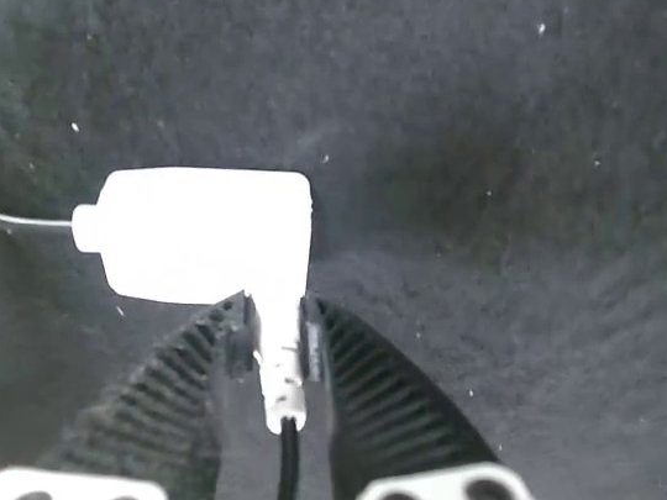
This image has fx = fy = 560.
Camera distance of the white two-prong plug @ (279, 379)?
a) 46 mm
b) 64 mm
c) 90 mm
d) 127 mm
d
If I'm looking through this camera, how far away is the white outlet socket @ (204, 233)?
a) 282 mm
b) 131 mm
b
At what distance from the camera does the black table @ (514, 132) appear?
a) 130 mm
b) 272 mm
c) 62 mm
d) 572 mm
a
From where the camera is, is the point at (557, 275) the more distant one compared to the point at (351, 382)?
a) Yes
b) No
a
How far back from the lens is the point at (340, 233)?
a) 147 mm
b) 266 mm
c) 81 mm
a
